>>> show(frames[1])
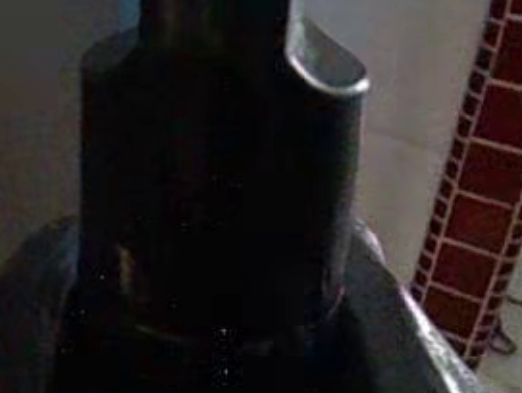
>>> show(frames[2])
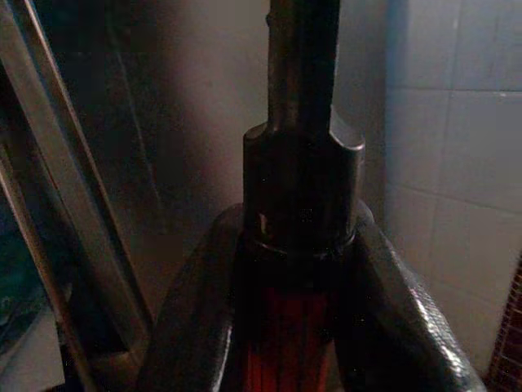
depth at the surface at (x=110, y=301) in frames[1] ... 6.6 centimeters
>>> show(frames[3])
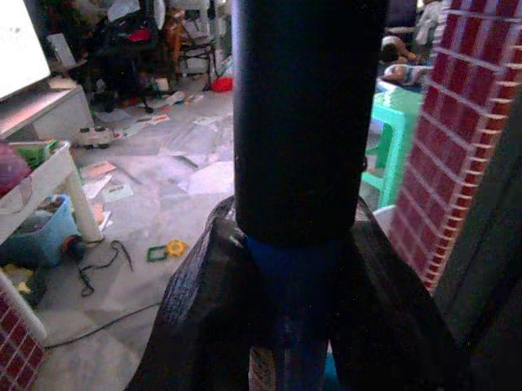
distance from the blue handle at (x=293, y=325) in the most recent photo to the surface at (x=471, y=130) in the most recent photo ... 48.0 centimeters
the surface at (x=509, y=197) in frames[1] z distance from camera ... 66.3 centimeters
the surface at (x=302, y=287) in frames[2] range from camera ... 6.7 centimeters
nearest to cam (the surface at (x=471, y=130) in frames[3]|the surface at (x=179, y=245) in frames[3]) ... The surface at (x=471, y=130) in frames[3]
